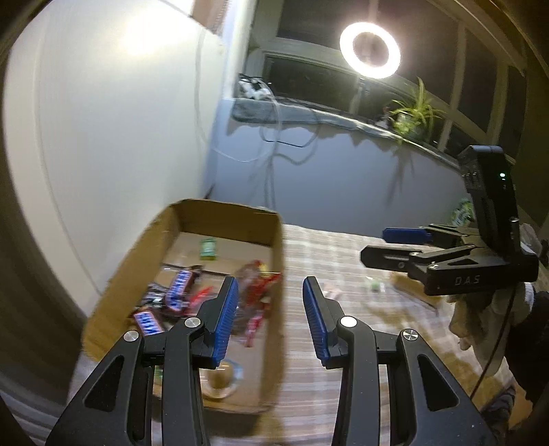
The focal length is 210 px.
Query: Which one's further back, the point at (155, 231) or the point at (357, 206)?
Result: The point at (357, 206)
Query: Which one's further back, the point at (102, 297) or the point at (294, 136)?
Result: The point at (294, 136)
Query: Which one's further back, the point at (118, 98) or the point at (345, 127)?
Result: The point at (345, 127)
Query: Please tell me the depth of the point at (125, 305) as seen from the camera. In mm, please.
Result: Around 175 millimetres
